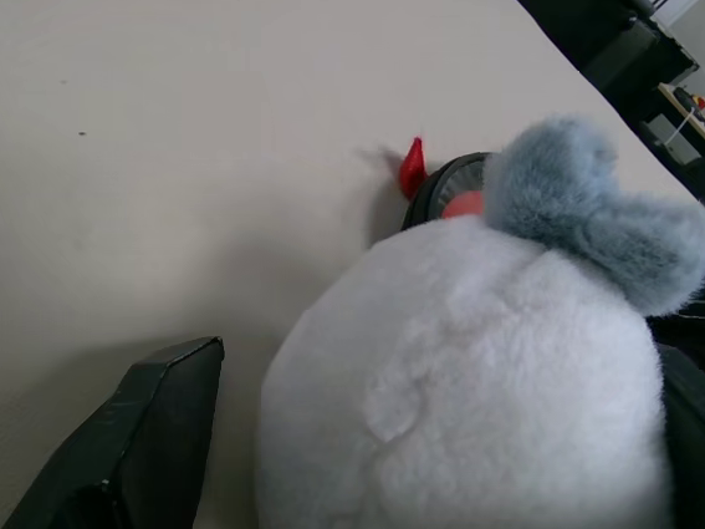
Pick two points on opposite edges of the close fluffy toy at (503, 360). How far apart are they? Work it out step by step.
Actual span ≈ 5.8 cm
Endpoints: (296, 325), (662, 387)
Span in pixels = sqrt((662 - 296)^2 + (387 - 325)^2) = 371 px
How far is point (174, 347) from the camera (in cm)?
8.8
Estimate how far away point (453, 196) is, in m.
0.173
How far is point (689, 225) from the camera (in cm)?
7.4
